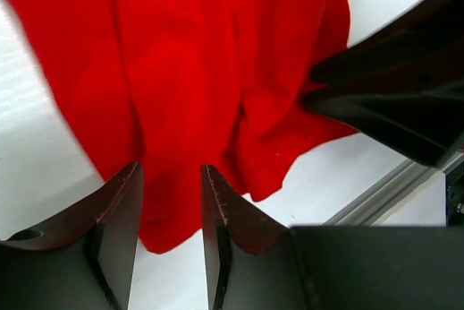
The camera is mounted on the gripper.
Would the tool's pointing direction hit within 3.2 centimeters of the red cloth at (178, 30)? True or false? True
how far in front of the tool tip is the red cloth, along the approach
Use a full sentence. The along-axis distance from the fingertips to the red cloth works out to 7.3 centimeters.
